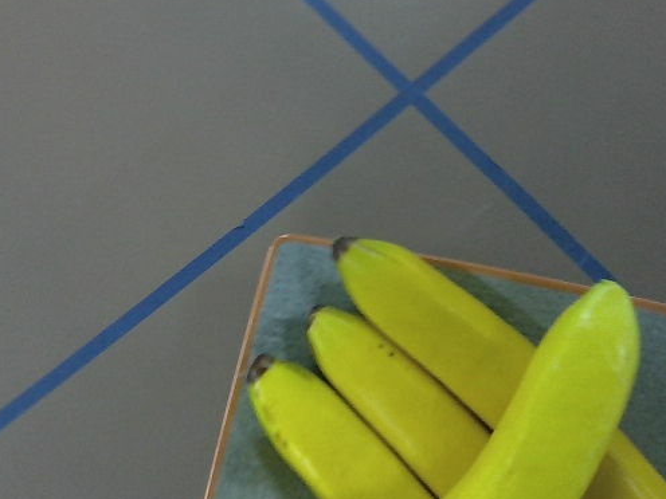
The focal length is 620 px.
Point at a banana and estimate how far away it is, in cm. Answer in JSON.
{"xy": [352, 471], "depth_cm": 28.4}
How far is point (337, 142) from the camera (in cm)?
38.5
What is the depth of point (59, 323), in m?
0.370
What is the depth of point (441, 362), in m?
0.293
